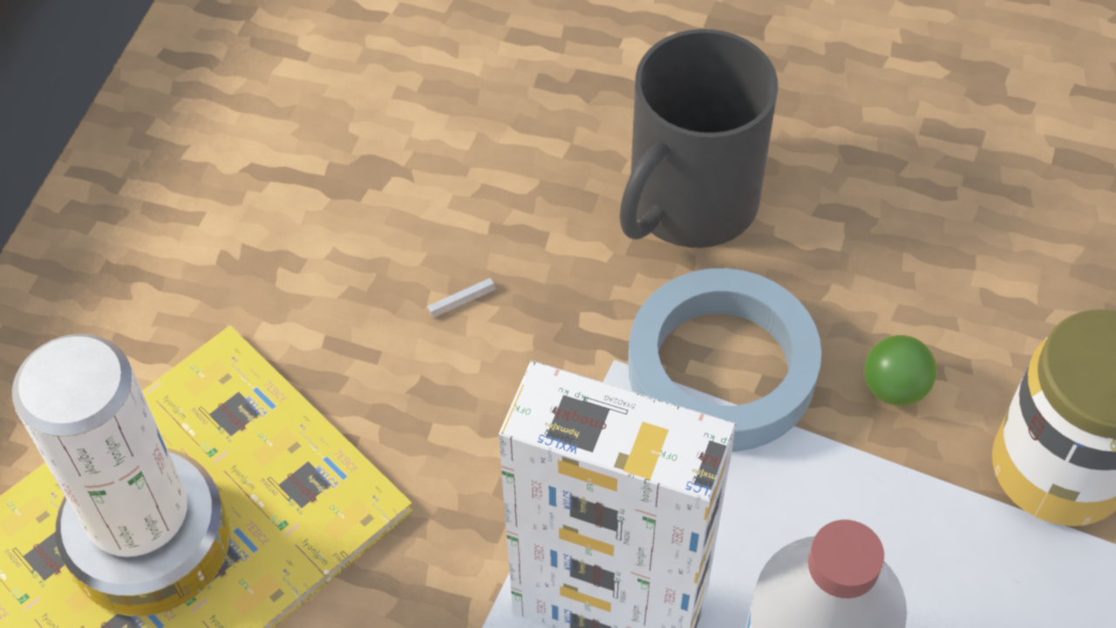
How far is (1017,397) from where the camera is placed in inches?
33.07

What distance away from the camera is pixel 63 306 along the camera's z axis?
3.145 ft

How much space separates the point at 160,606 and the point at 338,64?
39.3 centimetres

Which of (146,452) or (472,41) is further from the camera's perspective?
(472,41)

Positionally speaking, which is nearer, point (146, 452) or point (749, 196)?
point (146, 452)

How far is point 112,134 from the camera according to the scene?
1030 mm

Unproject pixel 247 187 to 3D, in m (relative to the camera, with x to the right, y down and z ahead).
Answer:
(-0.193, -0.078, 1.006)

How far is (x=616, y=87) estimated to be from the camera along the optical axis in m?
1.049

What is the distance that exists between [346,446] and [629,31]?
14.05 inches

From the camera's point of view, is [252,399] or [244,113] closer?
[252,399]

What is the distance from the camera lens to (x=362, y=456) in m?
0.891

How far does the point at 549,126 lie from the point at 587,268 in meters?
0.112

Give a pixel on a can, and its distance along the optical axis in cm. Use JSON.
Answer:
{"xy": [101, 443], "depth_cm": 72.4}

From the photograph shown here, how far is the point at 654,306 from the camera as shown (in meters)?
0.924

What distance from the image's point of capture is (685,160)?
0.911 m

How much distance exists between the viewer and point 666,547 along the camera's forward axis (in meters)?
0.718

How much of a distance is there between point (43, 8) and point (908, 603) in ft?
2.159

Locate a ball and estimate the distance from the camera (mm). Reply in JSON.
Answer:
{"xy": [901, 370], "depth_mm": 888}

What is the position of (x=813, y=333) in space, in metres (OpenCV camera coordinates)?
(0.144, 0.011, 0.913)
